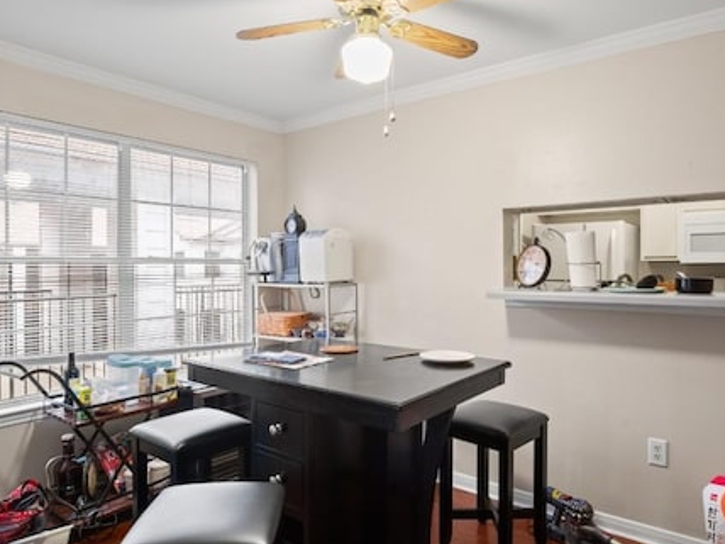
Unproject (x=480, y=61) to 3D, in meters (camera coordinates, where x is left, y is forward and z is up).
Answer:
(-0.69, 2.86, 1.22)

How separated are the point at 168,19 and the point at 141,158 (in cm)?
125

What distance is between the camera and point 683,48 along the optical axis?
2328 mm

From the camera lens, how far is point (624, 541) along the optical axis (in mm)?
2485

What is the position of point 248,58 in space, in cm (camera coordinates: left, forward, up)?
(64, 286, 122)

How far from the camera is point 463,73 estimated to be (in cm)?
304

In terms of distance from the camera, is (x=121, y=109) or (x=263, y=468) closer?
(x=263, y=468)

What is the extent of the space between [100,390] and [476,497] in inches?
87.2

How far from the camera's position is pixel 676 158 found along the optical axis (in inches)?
92.7

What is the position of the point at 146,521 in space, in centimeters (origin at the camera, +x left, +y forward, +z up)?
(60, 143, -69)

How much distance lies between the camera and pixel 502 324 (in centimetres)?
296

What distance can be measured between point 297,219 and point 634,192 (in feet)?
7.47

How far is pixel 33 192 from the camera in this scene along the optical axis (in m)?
2.96

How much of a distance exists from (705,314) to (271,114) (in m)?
3.19

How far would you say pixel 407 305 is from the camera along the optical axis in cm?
340

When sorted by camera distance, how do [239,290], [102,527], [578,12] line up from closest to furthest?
[578,12] → [102,527] → [239,290]

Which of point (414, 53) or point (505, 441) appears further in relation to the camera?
point (414, 53)

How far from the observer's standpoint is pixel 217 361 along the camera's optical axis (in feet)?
6.70

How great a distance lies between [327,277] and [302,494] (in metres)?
1.88

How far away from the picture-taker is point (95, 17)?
2416 mm

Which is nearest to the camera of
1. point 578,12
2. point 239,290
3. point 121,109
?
point 578,12

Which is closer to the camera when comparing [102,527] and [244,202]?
[102,527]

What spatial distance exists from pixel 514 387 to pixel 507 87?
1769 millimetres
